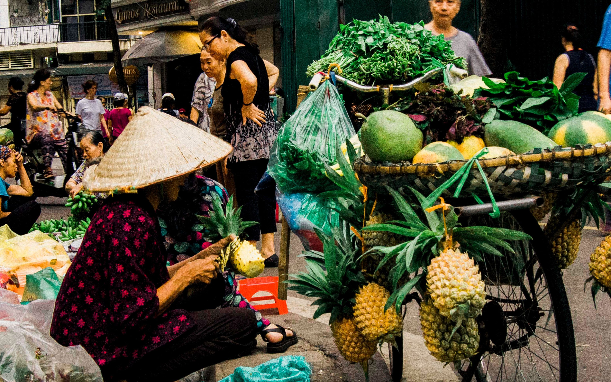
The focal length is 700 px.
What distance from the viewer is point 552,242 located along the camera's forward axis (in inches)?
100

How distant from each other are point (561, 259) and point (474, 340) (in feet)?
2.16

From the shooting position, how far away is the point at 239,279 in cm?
506

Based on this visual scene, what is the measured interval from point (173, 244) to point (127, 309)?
1.00 meters

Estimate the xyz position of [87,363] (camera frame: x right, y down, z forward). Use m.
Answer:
(-0.73, 0.57, 2.35)

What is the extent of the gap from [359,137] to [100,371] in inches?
49.3

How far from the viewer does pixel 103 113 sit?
495 inches

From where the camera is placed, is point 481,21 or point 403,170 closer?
point 403,170

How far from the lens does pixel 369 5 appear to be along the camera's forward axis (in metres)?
9.23

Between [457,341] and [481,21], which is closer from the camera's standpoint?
[457,341]

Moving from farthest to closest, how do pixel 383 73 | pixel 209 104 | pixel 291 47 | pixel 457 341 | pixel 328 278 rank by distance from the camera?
1. pixel 291 47
2. pixel 209 104
3. pixel 383 73
4. pixel 328 278
5. pixel 457 341

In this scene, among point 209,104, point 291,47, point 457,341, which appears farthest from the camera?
point 291,47

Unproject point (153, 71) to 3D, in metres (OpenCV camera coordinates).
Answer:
(-4.67, -3.67, 21.62)

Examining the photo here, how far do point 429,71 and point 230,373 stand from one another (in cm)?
189

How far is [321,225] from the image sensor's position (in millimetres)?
3736

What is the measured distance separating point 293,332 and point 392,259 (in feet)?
5.07

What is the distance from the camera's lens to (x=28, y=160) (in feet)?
35.2

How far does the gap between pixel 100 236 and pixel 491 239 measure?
4.43 feet

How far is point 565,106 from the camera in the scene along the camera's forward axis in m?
2.45

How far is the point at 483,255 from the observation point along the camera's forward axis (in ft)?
8.17

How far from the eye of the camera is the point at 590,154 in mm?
2073

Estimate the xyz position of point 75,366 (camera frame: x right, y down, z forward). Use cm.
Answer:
(-76, 58, 232)

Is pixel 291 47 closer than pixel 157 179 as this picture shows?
No
